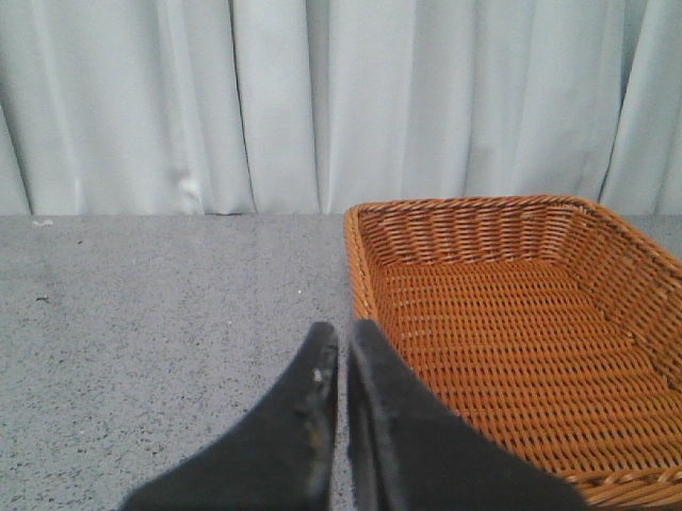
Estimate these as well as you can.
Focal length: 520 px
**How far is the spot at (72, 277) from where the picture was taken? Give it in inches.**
20.1 in.

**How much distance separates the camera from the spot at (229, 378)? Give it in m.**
0.372 m.

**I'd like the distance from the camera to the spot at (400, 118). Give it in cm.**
60.5 cm.

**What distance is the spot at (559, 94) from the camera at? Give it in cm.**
57.7 cm.

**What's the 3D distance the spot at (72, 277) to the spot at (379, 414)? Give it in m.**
0.511 m.

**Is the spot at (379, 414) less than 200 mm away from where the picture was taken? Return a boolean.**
True

